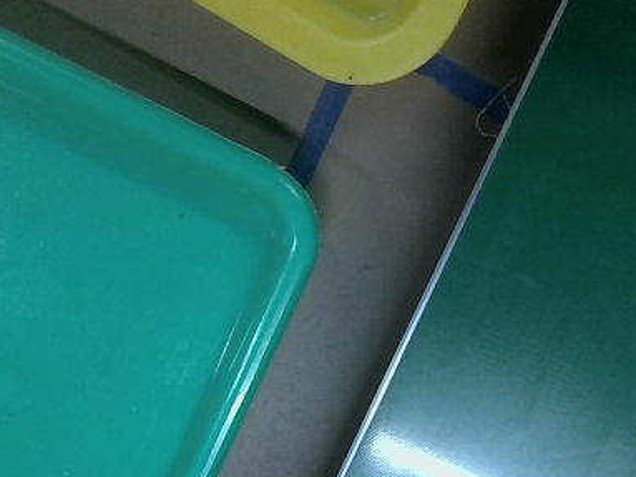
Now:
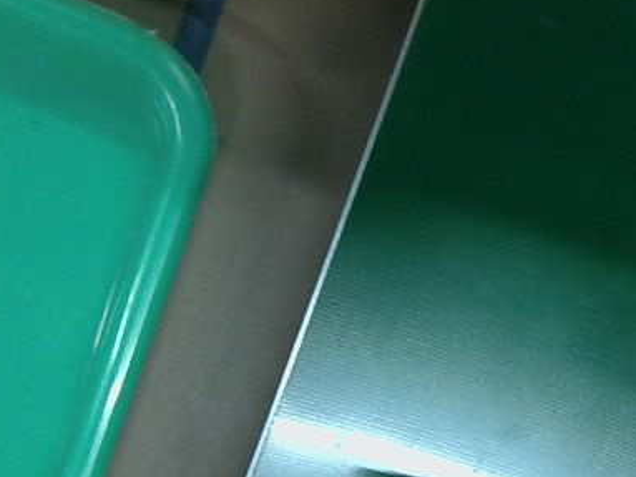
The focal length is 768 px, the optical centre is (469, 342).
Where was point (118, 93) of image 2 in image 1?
[247, 201]
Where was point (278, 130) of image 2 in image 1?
[361, 232]
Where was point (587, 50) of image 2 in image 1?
[589, 222]
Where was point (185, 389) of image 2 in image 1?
[274, 417]
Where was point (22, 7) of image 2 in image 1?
[186, 140]
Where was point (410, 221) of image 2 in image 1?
[461, 327]
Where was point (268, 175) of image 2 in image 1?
[351, 264]
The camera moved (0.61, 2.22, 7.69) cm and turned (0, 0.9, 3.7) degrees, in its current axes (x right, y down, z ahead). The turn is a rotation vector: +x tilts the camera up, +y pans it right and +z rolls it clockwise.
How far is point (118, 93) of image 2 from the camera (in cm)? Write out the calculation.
Match in image 1: (247, 201)
Lens distortion: small
With the camera's turn undone = (247, 201) rotated by (0, -0.9, -3.7) degrees = (225, 215)
Shift in y = 215 − 93 = 122 px
Pixels from centre = 215 − 342 = -127 px
Depth = (focal length × move down − pixels from centre × move ahead) ÷ shift = (768 × 2.22 − (-127) × 7.69) ÷ 122 = (1704.96 − (-976.63)) ÷ 122 = 2681.59 ÷ 122 = 22.0 cm
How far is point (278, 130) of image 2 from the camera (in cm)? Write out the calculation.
Match in image 1: (361, 232)
Lens distortion: small
With the camera's turn undone = (361, 232) rotated by (0, -0.9, -3.7) degrees = (342, 239)
Shift in y = 239 − 130 = 109 px
Pixels from centre = 239 − 342 = -103 px
Depth = (focal length × move down − pixels from centre × move ahead) ÷ shift = (768 × 2.22 − (-103) × 7.69) ÷ 109 = (1704.96 − (-792.07)) ÷ 109 = 2497.03 ÷ 109 = 22.9 cm
